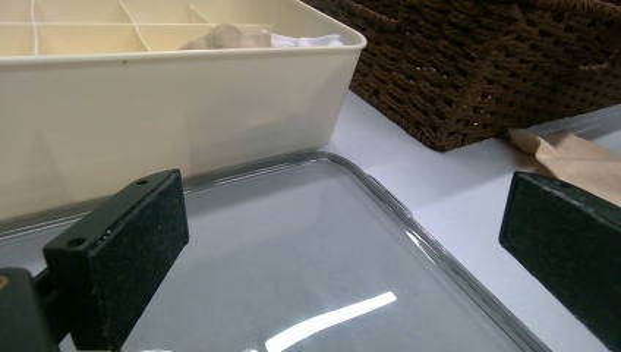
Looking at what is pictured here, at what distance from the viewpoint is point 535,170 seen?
0.859 feet

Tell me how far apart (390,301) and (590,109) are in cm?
41.1

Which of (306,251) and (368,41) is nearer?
(306,251)

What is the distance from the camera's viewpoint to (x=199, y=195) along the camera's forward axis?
176 mm

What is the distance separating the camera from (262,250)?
0.155 meters

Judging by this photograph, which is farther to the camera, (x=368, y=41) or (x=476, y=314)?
(x=368, y=41)

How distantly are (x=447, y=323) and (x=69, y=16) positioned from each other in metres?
0.338

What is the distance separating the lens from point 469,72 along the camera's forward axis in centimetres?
21.7

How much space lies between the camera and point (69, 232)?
0.192 feet

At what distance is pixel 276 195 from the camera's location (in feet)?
0.610

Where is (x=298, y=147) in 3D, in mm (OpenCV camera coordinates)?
(-7, -19, 215)

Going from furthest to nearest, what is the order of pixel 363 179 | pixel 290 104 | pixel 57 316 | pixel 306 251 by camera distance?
pixel 363 179 → pixel 290 104 → pixel 306 251 → pixel 57 316

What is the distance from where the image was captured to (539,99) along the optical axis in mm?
301

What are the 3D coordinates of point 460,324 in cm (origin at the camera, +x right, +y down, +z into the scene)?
(6.8, 6.7, 14.1)

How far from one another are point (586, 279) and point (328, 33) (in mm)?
206

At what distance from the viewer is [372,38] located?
0.285 m

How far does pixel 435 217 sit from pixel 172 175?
16.2 centimetres
